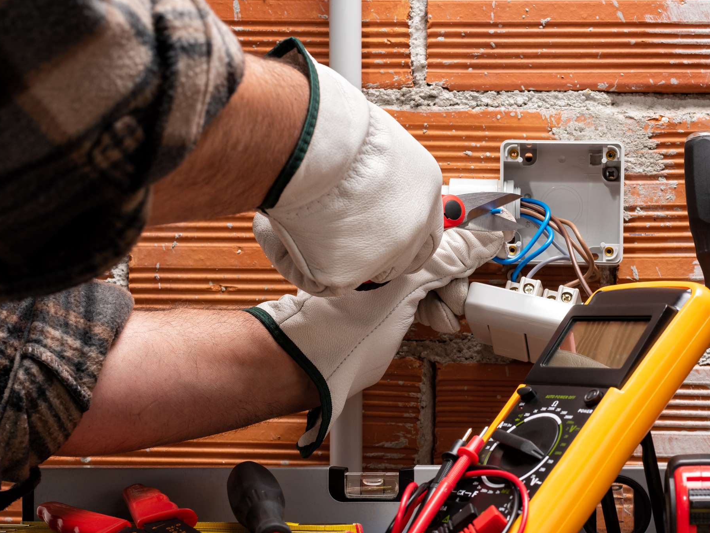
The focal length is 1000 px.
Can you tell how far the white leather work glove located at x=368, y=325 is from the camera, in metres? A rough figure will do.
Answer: It's 0.79m away.
